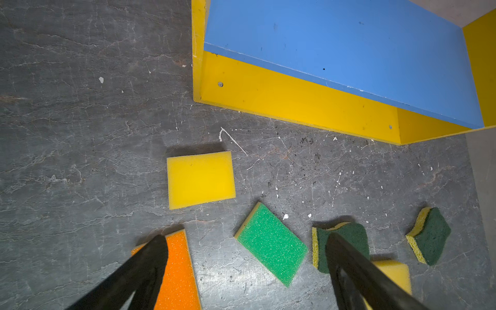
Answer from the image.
If someone pokes the right side of the bright green sponge seen at (262, 235) from the camera's perspective, does it slide closer or farther with respect to the orange sponge seen at (178, 294)?
1. closer
2. farther

1.

Which way should I push the orange sponge seen at (178, 294) to get it closer to the bright green sponge seen at (262, 235): left or right, from the camera's view?
1. left
2. right

2.

